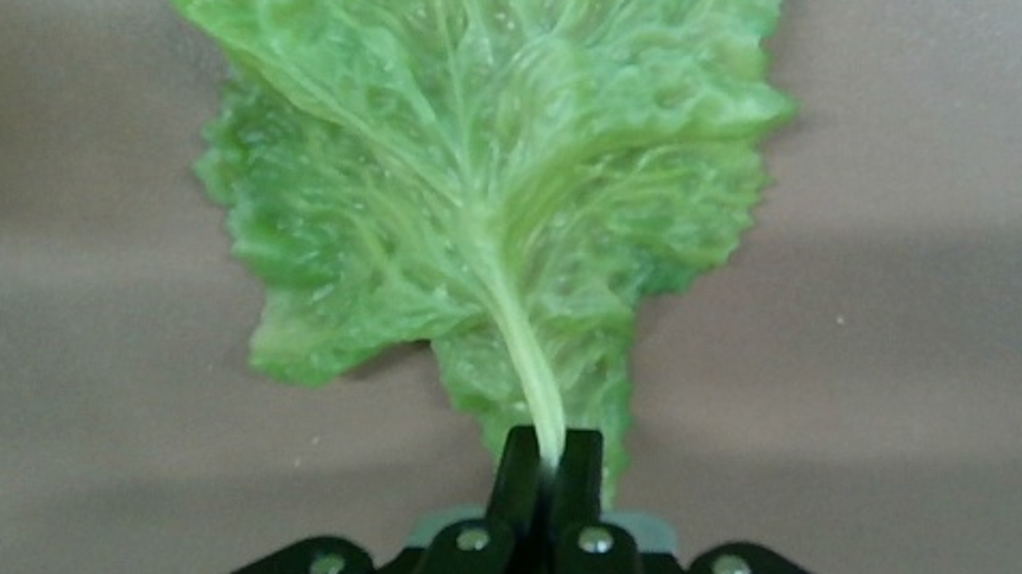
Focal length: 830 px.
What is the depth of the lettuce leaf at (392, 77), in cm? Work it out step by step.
Real size ≈ 11.2 cm
Edge pixels: (177, 5), (755, 200)
Size in pixels = sqrt((755 - 177)^2 + (200 - 5)^2) = 610 px
Depth = focal length * real size / size in pixels = 830 * 11.2 / 610 = 15.2 cm
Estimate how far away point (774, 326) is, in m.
0.171
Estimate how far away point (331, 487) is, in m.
0.170
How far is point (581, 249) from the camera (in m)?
0.159
